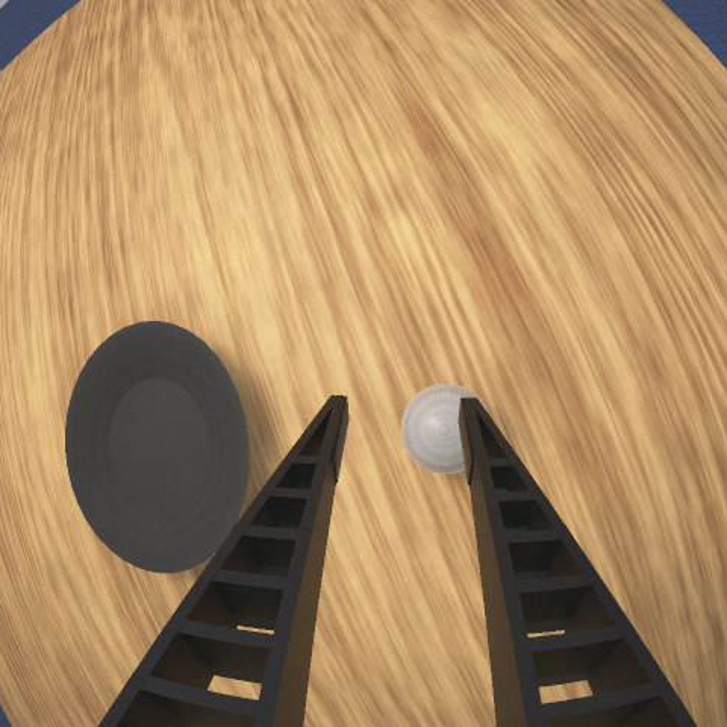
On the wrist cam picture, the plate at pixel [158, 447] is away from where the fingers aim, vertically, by 0.10 metres down.
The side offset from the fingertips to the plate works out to 0.16 metres to the left.
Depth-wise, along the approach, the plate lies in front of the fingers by 0.09 metres.
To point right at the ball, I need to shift 0.01 metres to the right and 0.05 metres down.
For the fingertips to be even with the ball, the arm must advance 0.05 metres.
